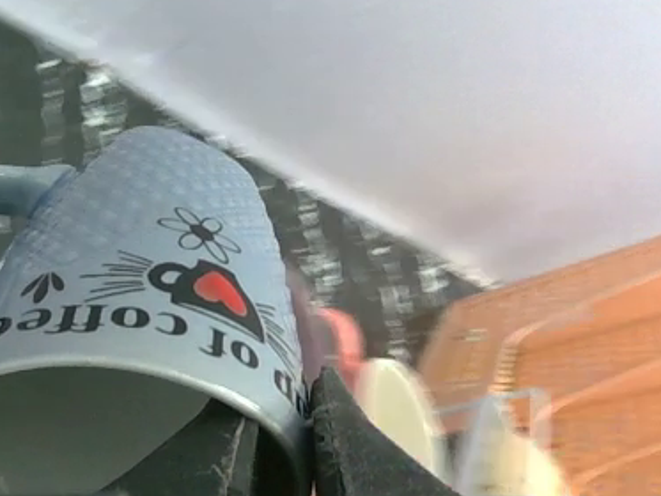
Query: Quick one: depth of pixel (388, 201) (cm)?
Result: 69.4
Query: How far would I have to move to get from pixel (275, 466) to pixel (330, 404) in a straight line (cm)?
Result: 1.4
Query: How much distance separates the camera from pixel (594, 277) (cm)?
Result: 68.5
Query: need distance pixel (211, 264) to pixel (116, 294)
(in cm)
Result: 2.1
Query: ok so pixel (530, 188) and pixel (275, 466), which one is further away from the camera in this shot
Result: pixel (530, 188)
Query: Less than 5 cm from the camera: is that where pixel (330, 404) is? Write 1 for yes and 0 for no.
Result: 0
